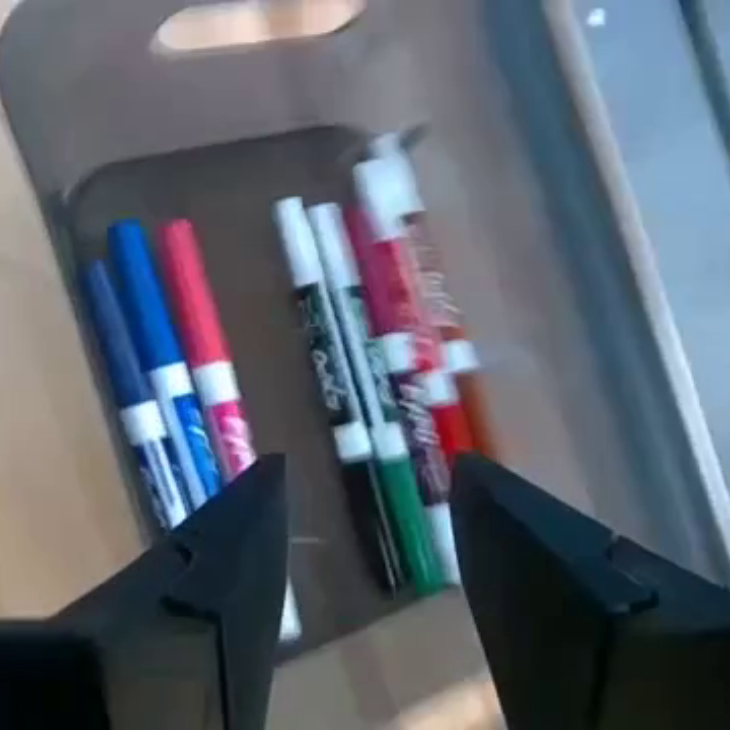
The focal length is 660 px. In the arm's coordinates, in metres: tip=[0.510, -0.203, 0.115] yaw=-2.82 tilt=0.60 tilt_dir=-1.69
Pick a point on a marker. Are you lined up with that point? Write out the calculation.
Marker: at (128, 242)
Where the gripper would land, going straight down: (246, 483)
Gap right in the picture ≈ -0.042 m
Gap up in the picture ≈ 0.073 m
Picture right, in the arm's axes = (cos(yaw), sin(yaw)) = (cos(-2.82), sin(-2.82)) = (-0.949, -0.316)
Picture up, in the arm's axes = (-sin(yaw), cos(yaw)) = (0.316, -0.949)
Move = gap right × picture right + gap up × picture up = -0.042 × (-0.949, -0.316) + 0.073 × (0.316, -0.949) = (0.063, -0.056) m
Goal = tip + move = (0.510, -0.203) + (0.063, -0.056) = (0.573, -0.259) m
Distance to move = √(0.063² + (-0.056)²) = 0.084 m
Lined up (within 0.02 m)? 0.084 ≥ 0.02, so no
